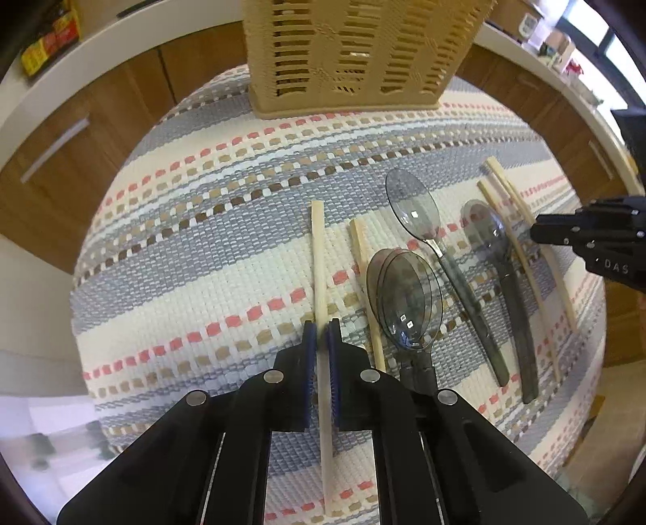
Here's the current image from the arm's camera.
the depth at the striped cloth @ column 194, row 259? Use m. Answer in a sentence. From where the picture was taken, the striped cloth @ column 194, row 259 is about 0.136 m away.
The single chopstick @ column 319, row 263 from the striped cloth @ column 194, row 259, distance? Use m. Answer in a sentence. In the real scene, the single chopstick @ column 319, row 263 and the striped cloth @ column 194, row 259 are separated by 0.076 m, point to point.
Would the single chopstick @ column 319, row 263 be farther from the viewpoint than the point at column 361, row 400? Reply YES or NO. YES
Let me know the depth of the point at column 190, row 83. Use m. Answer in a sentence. The range from the camera to the point at column 190, row 83 is 0.202 m.
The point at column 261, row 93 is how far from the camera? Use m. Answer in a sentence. The z-distance from the camera to the point at column 261, row 93 is 0.149 m.
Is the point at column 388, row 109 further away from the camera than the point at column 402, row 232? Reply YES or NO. YES
